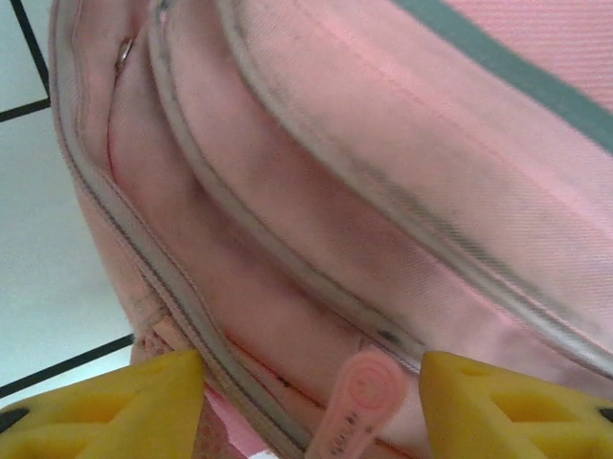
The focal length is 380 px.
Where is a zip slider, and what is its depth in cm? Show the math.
Pixel: (371, 387)
Edge pixels: (331, 399), (386, 422)
Apparent span = sqrt((386 - 331)**2 + (422 - 399)**2) = 60 px
Real span ~ 1.2 cm
Depth = focal length * real span / apparent span = 380 * 1.2 / 60 = 7.6 cm
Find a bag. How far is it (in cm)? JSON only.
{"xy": [458, 231], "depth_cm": 9.9}
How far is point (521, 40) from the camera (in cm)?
10.8
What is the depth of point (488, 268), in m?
0.100
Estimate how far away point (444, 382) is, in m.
0.079
